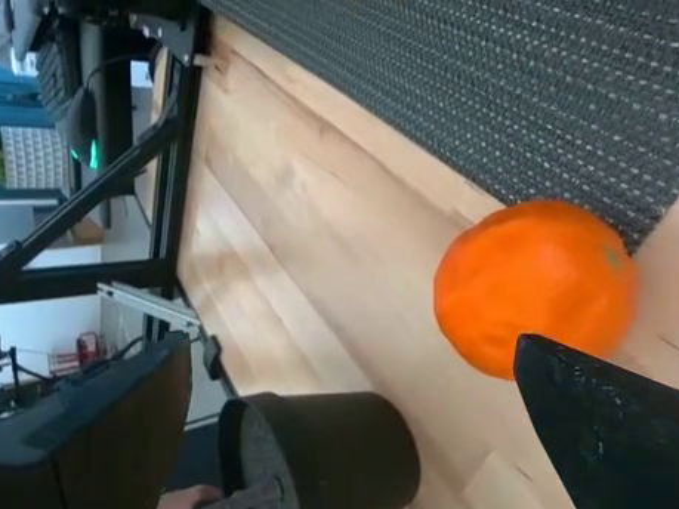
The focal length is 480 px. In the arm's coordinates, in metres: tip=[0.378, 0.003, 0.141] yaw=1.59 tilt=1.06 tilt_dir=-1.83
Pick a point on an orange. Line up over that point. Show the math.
Orange: at (534, 289)
Going straight down, the gripper lands at: (611, 306)
Gap right in the picture ≈ -0.016 m
Gap up in the picture ≈ 0.005 m
Picture right, in the arm's axes = (cos(yaw), sin(yaw)) = (cos(1.59), sin(1.59)) = (-0.019, 1.000)
Picture up, in the arm's axes = (-sin(yaw), cos(yaw)) = (-1.000, -0.019)
Move = gap right · picture right + gap up · picture up = -0.016 · (-0.019, 1.000) + 0.005 · (-1.000, -0.019) = (-0.005, -0.016) m
New position = tip + move = (0.378, 0.003) + (-0.005, -0.016) = (0.373, -0.013) m
Distance to move = √((-0.005)² + (-0.016)²) = 0.017 m
Already lined up (within 0.02 m)? 0.017 < 0.02, so yes
